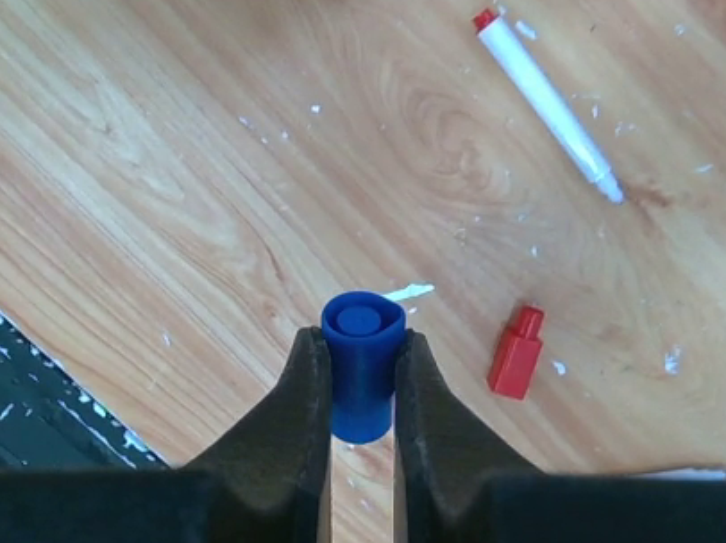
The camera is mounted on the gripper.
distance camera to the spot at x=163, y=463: 27.6cm
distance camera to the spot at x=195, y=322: 26.4cm
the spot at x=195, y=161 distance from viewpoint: 25.1cm
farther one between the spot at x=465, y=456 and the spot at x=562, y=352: The spot at x=562, y=352
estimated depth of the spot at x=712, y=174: 25.0cm
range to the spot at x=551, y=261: 25.8cm
